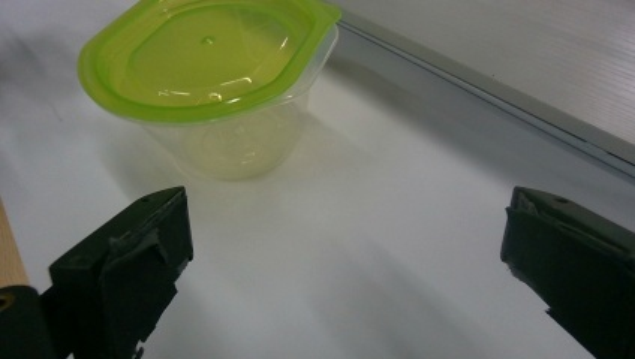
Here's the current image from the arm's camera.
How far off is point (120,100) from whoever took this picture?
0.124 m
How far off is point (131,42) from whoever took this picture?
0.147 m
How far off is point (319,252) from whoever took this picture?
0.149 m
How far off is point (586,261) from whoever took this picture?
0.065 m
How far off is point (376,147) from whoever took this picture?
0.180 m
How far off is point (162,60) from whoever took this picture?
0.145 m
